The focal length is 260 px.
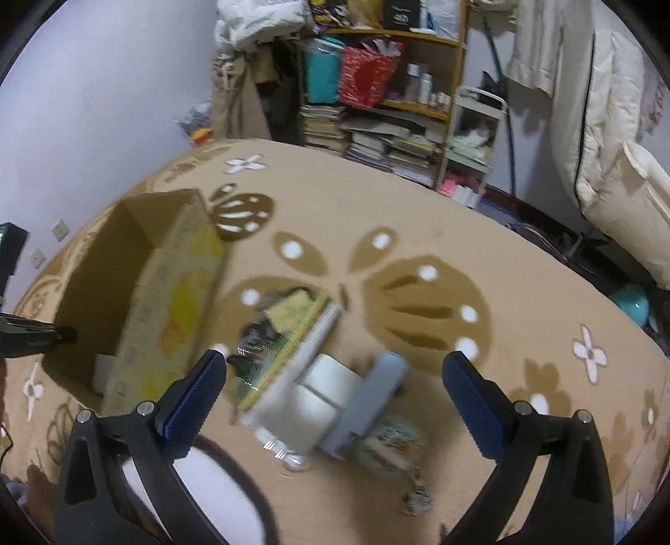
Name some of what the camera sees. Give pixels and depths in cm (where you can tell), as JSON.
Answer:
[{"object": "grey-blue bar", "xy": [373, 394], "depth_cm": 20.7}, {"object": "green printed packet", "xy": [289, 331]}, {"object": "round printed tin", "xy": [390, 453], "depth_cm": 17.2}, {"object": "teal ball", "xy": [635, 304]}, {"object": "crowded bookshelf", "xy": [390, 105], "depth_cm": 84.8}]

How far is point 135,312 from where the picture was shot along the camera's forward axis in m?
0.157

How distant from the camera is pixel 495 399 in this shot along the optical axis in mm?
66

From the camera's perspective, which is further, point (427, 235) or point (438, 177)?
point (438, 177)

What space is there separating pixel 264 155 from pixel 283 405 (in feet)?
1.655

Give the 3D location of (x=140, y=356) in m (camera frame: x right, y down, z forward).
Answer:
(-0.158, 0.063, 0.161)

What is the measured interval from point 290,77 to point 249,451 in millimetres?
1431

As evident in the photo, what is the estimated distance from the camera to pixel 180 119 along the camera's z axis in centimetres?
96.2

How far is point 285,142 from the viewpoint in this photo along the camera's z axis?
47.88 inches

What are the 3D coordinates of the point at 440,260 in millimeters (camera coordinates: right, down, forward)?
(139, -24, 318)

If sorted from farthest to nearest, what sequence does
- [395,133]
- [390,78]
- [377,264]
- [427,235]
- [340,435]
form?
[395,133] → [390,78] → [427,235] → [377,264] → [340,435]

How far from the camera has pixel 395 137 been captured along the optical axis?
0.967m

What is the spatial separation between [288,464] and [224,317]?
0.173 meters

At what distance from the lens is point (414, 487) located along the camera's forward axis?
166mm

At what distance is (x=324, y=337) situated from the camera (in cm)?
26.5

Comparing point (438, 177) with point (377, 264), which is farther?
point (438, 177)

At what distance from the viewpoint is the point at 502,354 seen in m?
0.236

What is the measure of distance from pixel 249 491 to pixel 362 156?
1.220 metres
